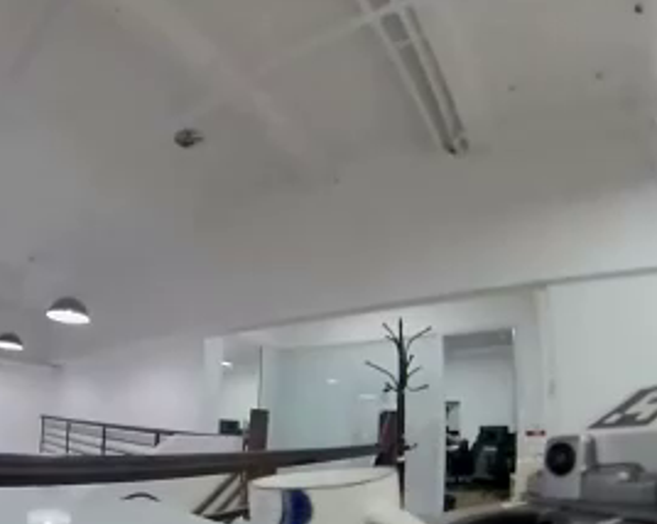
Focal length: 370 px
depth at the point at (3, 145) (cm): 293
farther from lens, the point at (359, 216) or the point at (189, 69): point at (359, 216)
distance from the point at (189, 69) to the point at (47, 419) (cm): 609
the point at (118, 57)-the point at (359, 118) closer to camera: point at (118, 57)
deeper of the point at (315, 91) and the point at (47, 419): point at (47, 419)
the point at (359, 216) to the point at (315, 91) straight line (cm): 123
